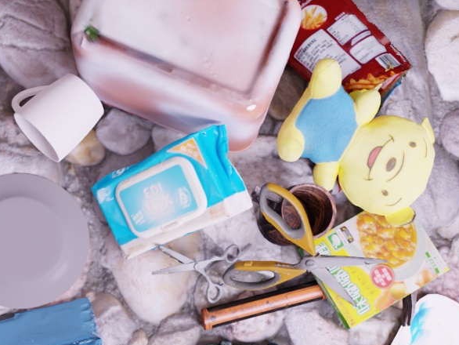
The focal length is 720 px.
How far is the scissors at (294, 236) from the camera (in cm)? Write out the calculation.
Edges: (259, 205), (385, 261)
True size across the view: about 17.6 cm
Size in the image = sqrt((385 - 259)^2 + (261 - 205)^2) = 138 px
Distance from the camera = focal length * true size / size in the image = 720 * 17.6 / 138 = 91.8 cm
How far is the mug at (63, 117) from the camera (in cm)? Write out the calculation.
Edges: (84, 82), (28, 139)
True size across the view: about 10.4 cm
Size in the image = sqrt((84 - 28)^2 + (139 - 82)^2) = 80 px
Distance from the camera = focal length * true size / size in the image = 720 * 10.4 / 80 = 93.6 cm
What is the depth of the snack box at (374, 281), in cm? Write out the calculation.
Edges: (323, 293), (426, 233)
True size across the view: about 16.5 cm
Size in the image = sqrt((426 - 323)^2 + (293 - 233)^2) = 119 px
Distance from the camera = focal length * true size / size in the image = 720 * 16.5 / 119 = 99.8 cm
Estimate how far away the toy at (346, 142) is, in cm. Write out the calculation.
Edges: (294, 106), (428, 181)
True size across the view: about 20.2 cm
Size in the image = sqrt((428 - 294)^2 + (181 - 106)^2) = 154 px
Distance from the camera = focal length * true size / size in the image = 720 * 20.2 / 154 = 94.4 cm
